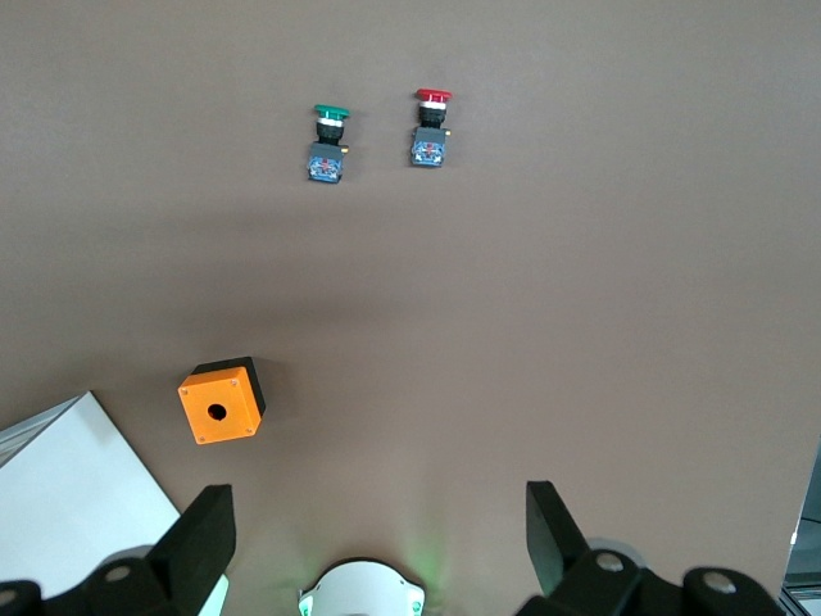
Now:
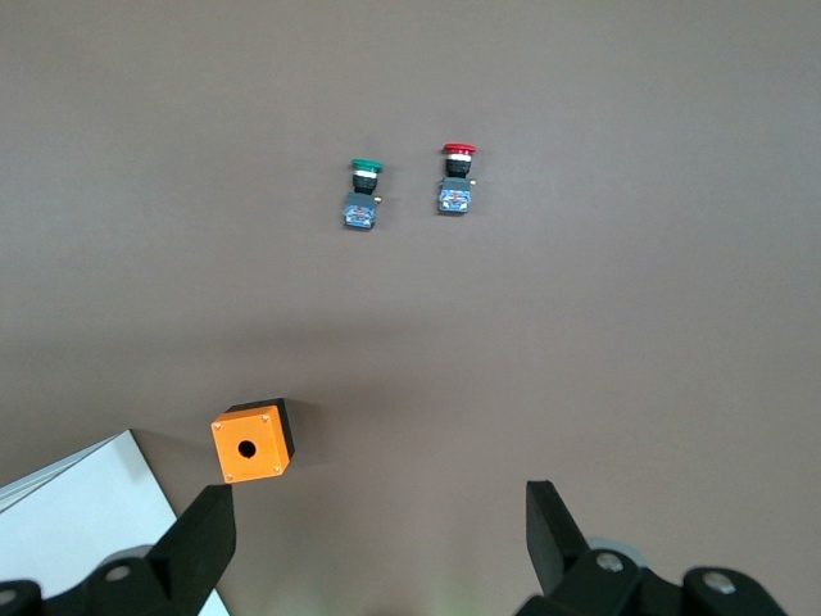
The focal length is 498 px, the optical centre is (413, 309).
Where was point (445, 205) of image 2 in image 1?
[418, 159]
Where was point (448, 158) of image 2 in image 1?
[421, 105]
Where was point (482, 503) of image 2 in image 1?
[451, 450]
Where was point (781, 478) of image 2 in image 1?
[727, 420]
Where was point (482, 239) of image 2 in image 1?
[456, 193]
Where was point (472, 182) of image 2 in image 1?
[447, 133]
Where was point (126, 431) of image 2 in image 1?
[87, 393]
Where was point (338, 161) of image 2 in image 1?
[298, 104]
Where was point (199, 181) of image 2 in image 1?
[141, 125]
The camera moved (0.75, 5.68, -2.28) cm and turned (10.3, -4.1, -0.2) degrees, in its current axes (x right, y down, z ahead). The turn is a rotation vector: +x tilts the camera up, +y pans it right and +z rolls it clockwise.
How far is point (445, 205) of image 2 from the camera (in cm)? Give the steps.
Same point in image 1: (418, 159)
Lens distortion: small
Without the rotation = (418, 159) rotated by (-10.3, 4.1, 0.2) degrees = (453, 252)
Parallax in y = 252 − 205 = 47 px
Pixels from centre = 252 − 309 = -57 px
Depth = (focal length × move down − pixels from centre × move ahead) / parallax = (498 × 5.68 − (-57) × (-2.28)) / 47 = (2828.64 − 129.96) / 47 = 2698.68 / 47 = 57.4 cm
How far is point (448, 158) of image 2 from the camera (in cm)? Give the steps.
Same point in image 1: (421, 105)
Lens distortion: small
Without the rotation = (421, 105) rotated by (-10.3, 4.1, 0.2) degrees = (456, 203)
Parallax in y = 203 − 158 = 45 px
Pixels from centre = 203 − 309 = -106 px
Depth = (focal length × move down − pixels from centre × move ahead) / parallax = (498 × 5.68 − (-106) × (-2.28)) / 45 = (2828.64 − 241.68) / 45 = 2586.96 / 45 = 57.5 cm
